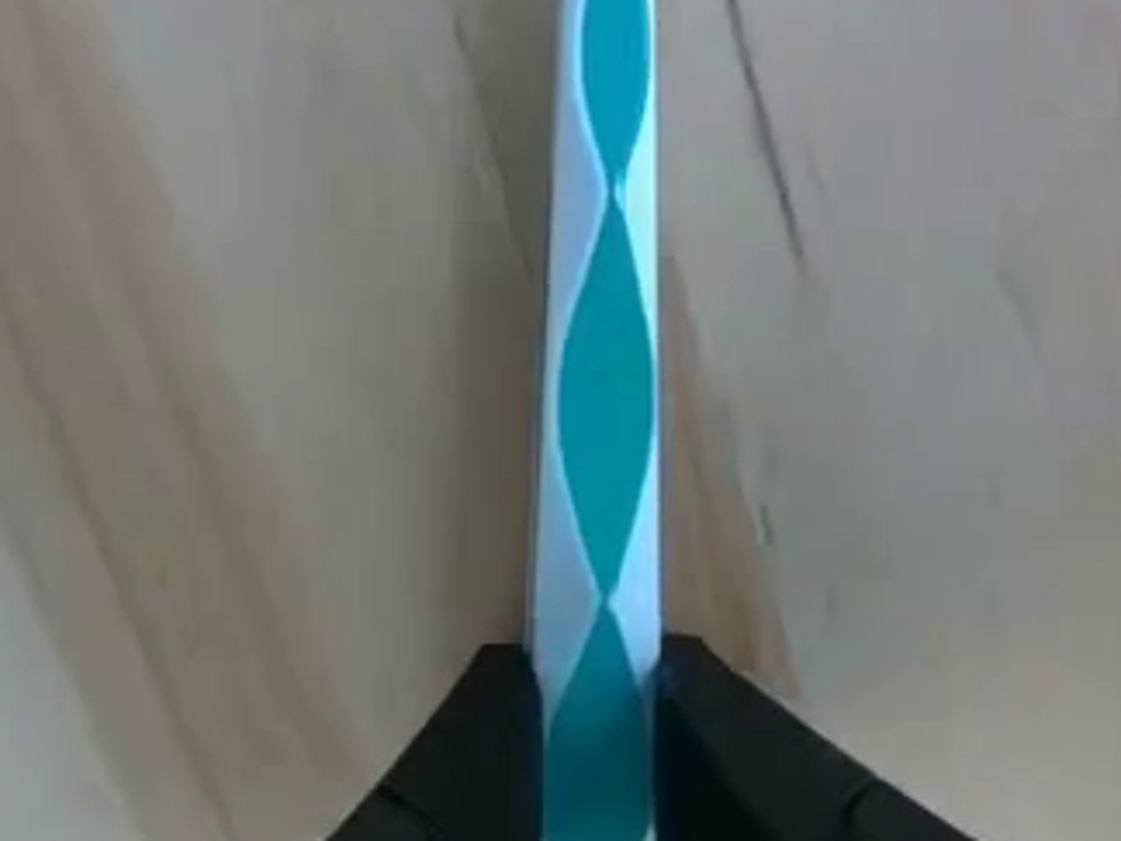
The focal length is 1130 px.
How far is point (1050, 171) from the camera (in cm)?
8.7
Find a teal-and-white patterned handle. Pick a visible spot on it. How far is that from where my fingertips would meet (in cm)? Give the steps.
Where the fingertips would meet: at (609, 702), depth ≈ 10.9 cm
Teal-and-white patterned handle: at (600, 313), depth ≈ 9.2 cm
Forward = object depth - fingertip depth = 9.2 - 10.9 = -1.7 cm
Right of the fingertips ≈ -0.2 cm
Down from the fingertips ≈ -3.5 cm
Total distance = √(forward² + right² + down²) = √((-1.7)² + (-0.2)² + (-3.5)²) = 3.9 cm
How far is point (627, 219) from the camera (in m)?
0.091
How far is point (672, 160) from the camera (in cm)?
9.0
